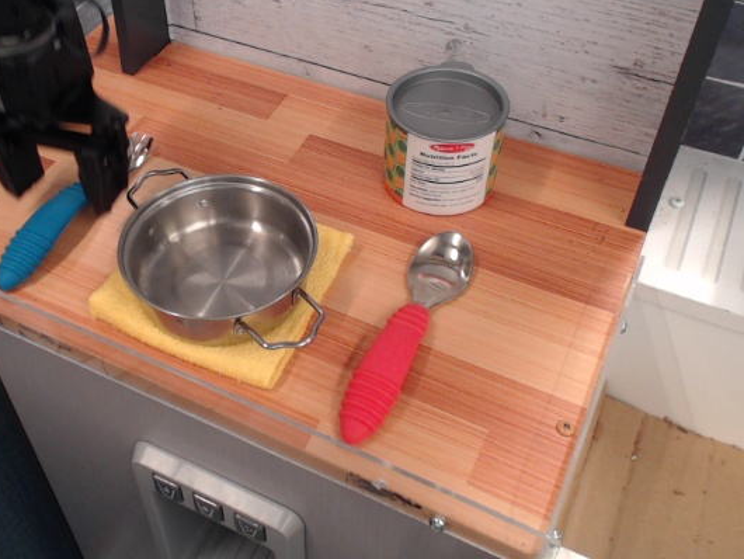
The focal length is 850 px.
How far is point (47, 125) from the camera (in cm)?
45.9
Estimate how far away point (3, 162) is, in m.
0.470
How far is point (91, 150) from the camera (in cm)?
43.7
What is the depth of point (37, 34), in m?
0.405
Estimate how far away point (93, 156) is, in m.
0.437
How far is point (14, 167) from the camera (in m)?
0.481
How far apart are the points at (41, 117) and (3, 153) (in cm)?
4.9
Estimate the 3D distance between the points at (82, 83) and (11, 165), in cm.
6.6
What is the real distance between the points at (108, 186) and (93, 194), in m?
0.013
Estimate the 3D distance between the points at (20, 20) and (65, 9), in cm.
3.4
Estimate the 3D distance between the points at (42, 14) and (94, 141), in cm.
6.7
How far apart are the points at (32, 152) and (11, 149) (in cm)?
1.6
